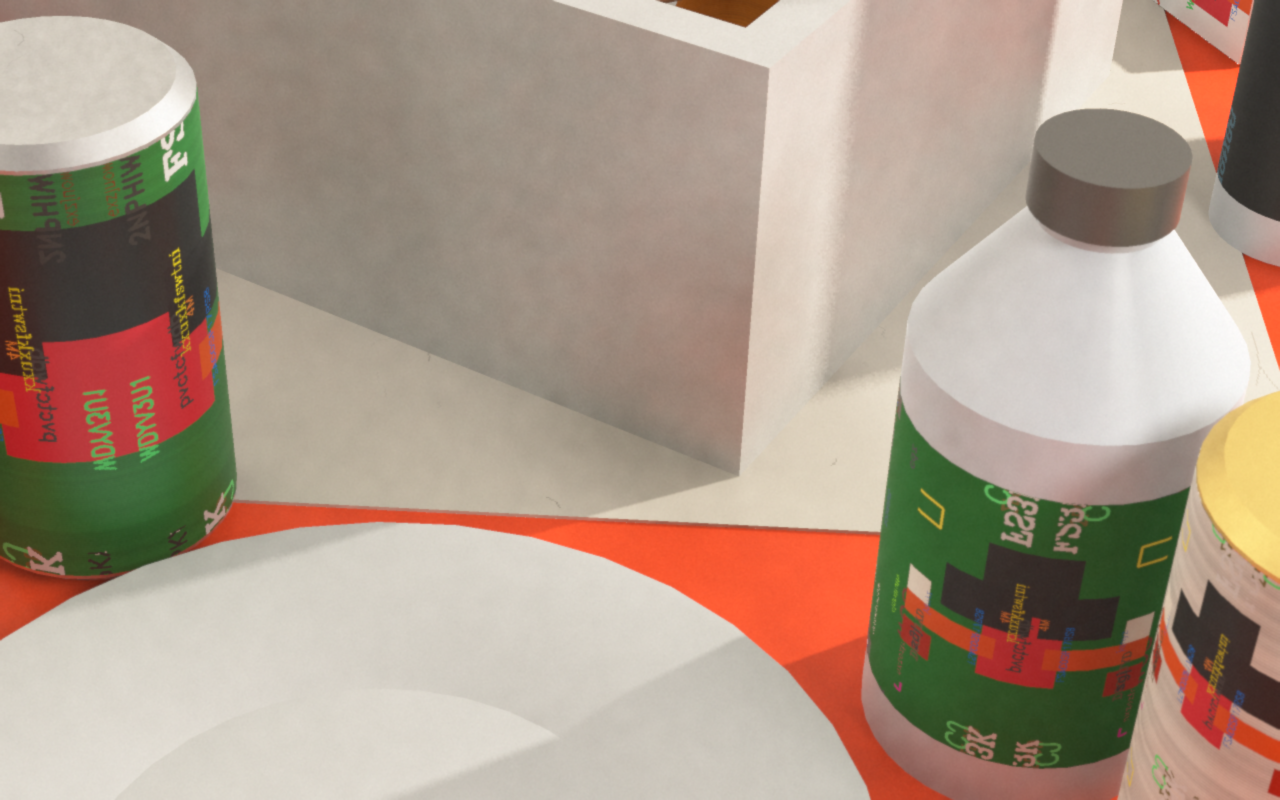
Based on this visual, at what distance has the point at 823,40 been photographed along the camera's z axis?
52.5 centimetres

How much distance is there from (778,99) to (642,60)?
34mm

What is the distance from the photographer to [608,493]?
22.38 inches

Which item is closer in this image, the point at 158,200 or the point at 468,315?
the point at 158,200

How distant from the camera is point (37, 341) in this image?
48.8cm

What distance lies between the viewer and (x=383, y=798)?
479 millimetres

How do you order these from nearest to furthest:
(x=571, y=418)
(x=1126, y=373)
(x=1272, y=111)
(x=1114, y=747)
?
(x=1126, y=373) → (x=1114, y=747) → (x=571, y=418) → (x=1272, y=111)

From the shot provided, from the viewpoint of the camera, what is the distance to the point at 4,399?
500mm

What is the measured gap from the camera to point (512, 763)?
0.49 meters

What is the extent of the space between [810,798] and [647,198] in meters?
0.16

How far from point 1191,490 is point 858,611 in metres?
0.15

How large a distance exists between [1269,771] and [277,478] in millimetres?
274

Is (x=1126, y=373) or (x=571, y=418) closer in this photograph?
(x=1126, y=373)

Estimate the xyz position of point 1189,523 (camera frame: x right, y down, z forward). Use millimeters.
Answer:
(99, 22, 397)

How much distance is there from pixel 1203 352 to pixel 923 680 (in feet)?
0.32

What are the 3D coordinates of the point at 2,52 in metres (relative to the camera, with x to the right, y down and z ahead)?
(-0.143, -0.078, 0.494)

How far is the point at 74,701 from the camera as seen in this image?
1.606 ft

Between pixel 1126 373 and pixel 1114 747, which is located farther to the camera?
pixel 1114 747

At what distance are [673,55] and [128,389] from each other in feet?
0.48

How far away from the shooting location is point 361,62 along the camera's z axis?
1.873ft

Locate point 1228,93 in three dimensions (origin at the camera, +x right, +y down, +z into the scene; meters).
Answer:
(0.200, -0.104, 0.750)

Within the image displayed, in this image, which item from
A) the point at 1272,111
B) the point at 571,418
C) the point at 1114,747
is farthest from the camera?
the point at 1272,111

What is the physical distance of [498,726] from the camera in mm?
497
